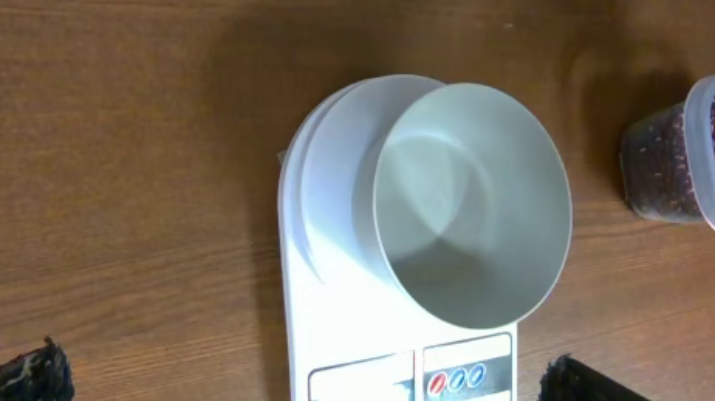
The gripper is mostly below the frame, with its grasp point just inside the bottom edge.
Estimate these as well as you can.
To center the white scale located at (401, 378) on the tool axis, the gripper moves 51 millimetres to the right and 147 millimetres down.
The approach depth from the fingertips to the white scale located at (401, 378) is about 147 millimetres.
